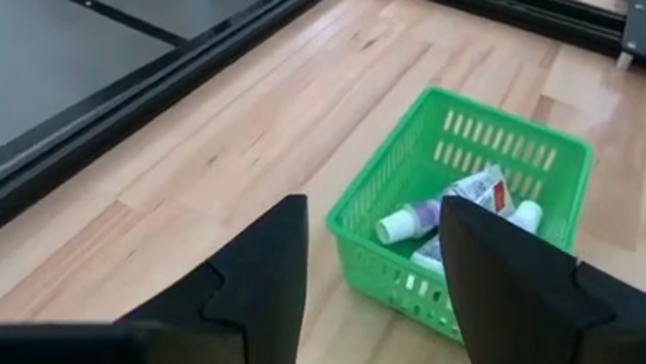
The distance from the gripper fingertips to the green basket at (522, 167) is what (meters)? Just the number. 0.274
